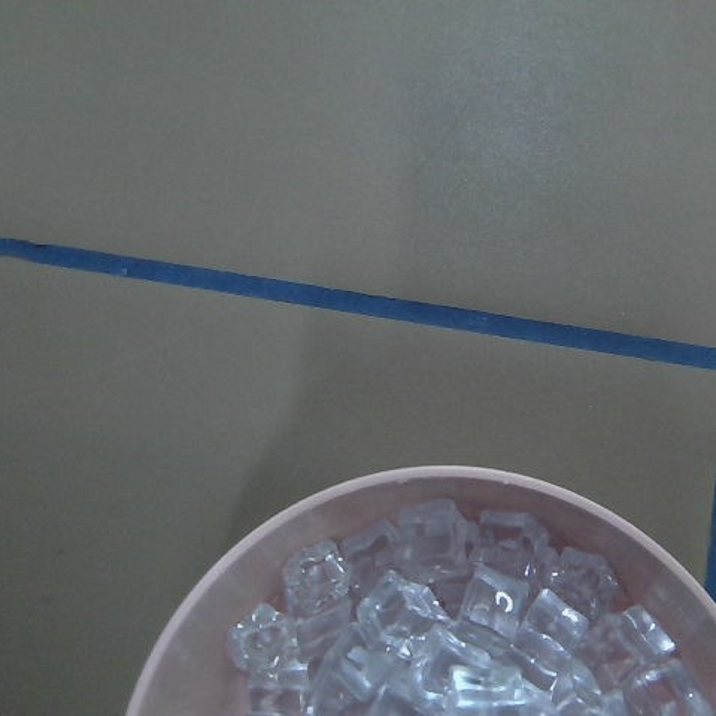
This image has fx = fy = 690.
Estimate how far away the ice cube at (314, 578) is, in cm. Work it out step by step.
Real span ≈ 2.5 cm
Edge pixels: (285, 591), (346, 566)
Apparent span = √((346 - 285)² + (591 - 566)²) = 66 px
Distance = focal length · real span / apparent span = 690 · 2.5 / 66 = 26.1 cm
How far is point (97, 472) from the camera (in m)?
0.317
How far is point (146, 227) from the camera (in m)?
0.331
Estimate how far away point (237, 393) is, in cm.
31.9
